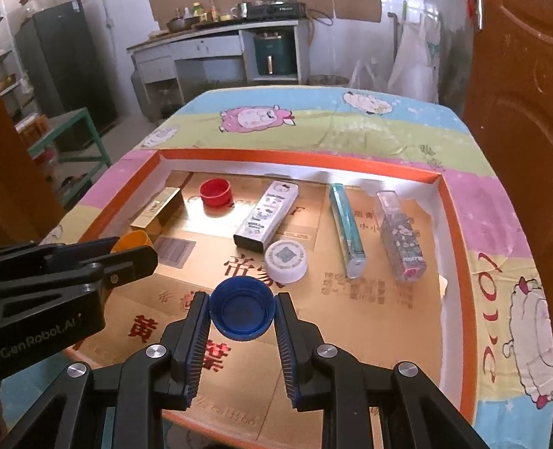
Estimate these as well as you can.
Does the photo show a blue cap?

Yes.

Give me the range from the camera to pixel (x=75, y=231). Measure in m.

0.239

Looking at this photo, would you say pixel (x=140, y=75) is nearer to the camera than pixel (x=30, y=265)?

No.

